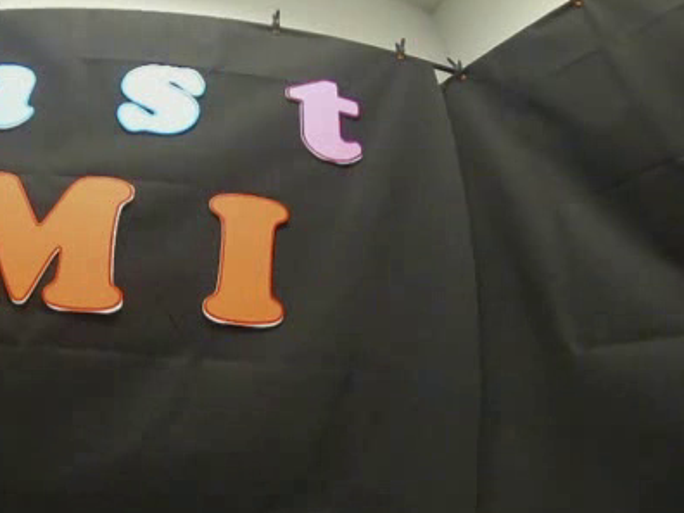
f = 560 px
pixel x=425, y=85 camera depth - 158.9 centimeters
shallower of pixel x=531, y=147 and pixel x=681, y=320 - pixel x=681, y=320
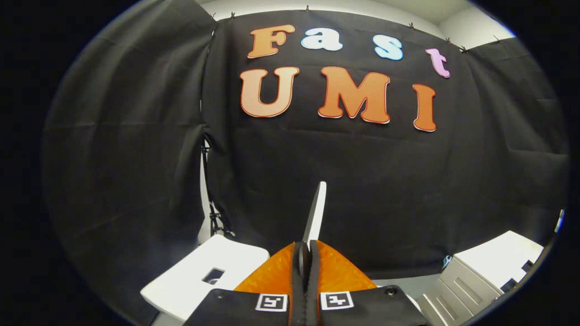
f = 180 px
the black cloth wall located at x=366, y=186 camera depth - 89.8 centimeters
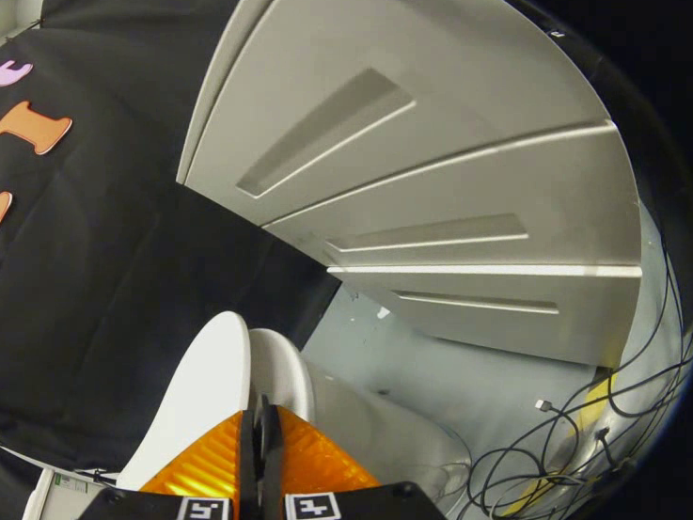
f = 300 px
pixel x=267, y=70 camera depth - 12.0 centimeters
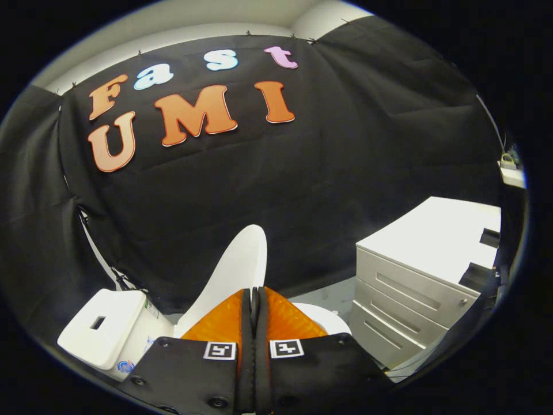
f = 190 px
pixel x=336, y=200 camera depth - 109.5 centimeters
